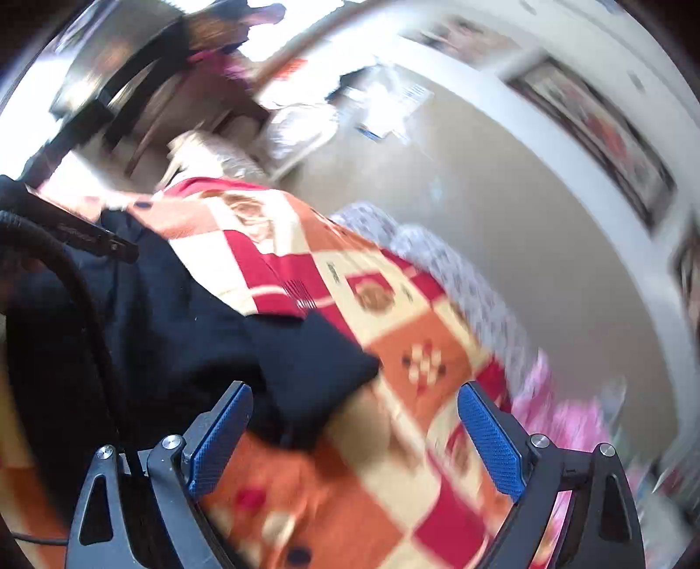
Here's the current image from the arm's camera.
### Find the distance between the spot at pixel (518, 194) and the camera. Tell me briefly.
Maybe 44.3 inches.

### Work out which of the spot at pixel (250, 208) and the spot at pixel (330, 169) is closer to the camera. Tell me briefly.
That would be the spot at pixel (250, 208).

### Could you check which is nearer to the camera, the spot at pixel (327, 101) or the spot at pixel (561, 431)? Tell me briefly.
The spot at pixel (561, 431) is in front.

### Now determine: the spot at pixel (561, 297) or the spot at pixel (333, 152), which is farther from the camera? Tell me briefly.
I'd go with the spot at pixel (333, 152).

### I'm wondering how far the spot at pixel (518, 194) is from the spot at pixel (327, 101). Tell me briefly.
About 54.4 inches, straight-line.

### Not the pixel distance, the real one: how far is the spot at pixel (561, 297) from the spot at pixel (250, 208)? Tell me briefly.
It's about 55.5 inches.

